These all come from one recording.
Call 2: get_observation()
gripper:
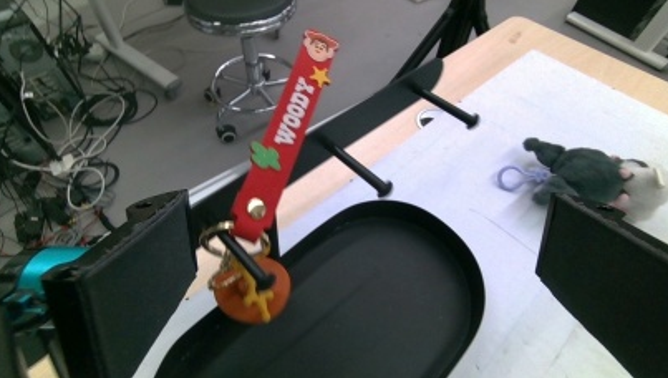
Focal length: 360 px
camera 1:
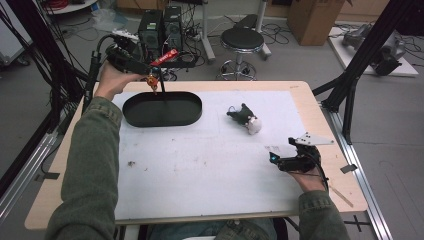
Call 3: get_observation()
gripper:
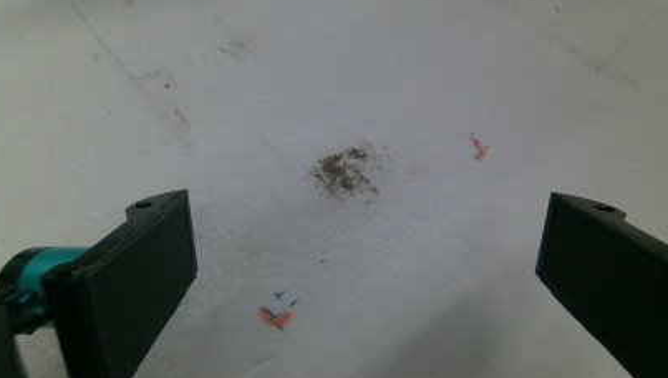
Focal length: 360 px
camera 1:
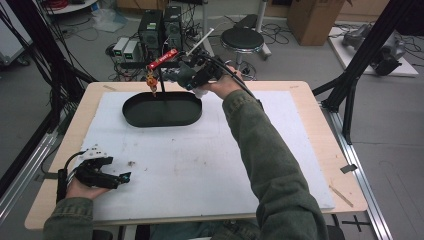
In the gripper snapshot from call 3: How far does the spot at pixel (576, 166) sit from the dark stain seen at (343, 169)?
Just about 9.7 cm.

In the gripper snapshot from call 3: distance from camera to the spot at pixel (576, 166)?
Close to 14.8 cm.

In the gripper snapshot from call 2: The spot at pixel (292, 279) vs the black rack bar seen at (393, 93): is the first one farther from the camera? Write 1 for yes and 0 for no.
1

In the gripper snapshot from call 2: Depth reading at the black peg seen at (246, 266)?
Close to 13.5 cm.

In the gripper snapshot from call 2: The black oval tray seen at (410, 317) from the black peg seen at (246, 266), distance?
About 21.7 cm, straight-line.

